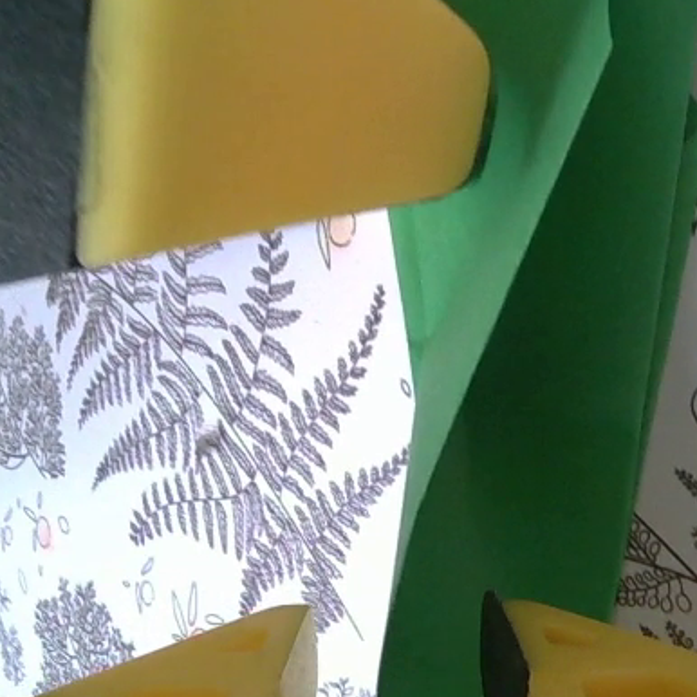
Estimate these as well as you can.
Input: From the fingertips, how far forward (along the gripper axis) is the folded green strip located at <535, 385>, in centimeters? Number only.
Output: 2.2
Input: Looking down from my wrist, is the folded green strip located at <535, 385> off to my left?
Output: nope
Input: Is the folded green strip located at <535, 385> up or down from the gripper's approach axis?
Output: up
